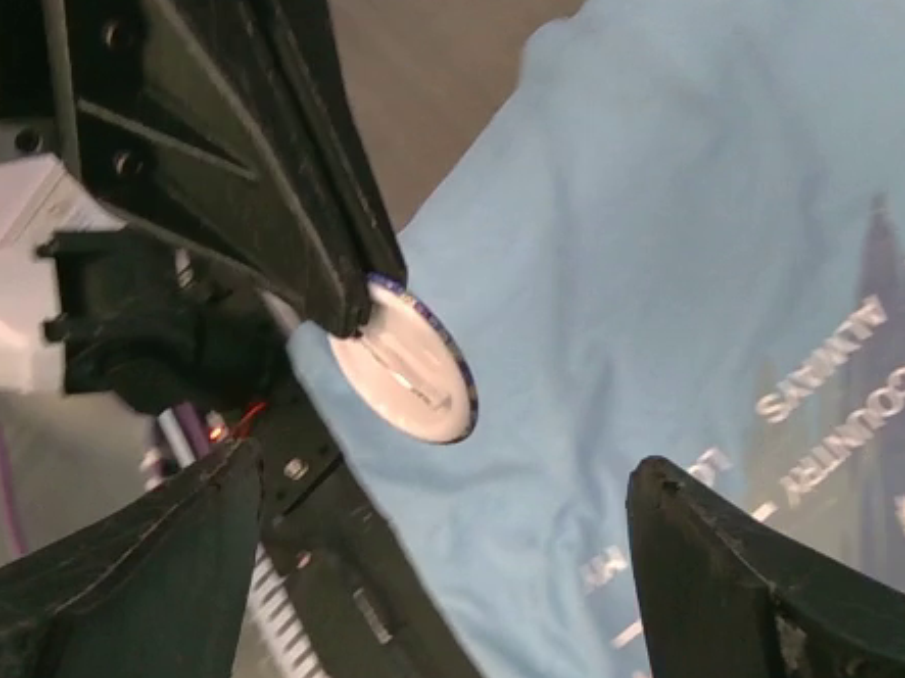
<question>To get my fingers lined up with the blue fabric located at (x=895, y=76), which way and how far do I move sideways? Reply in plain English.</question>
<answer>The lateral move that lines the hand up with the blue fabric is 197mm to the right.</answer>
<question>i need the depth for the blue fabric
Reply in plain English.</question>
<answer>The camera sees the blue fabric at a depth of 390mm.</answer>
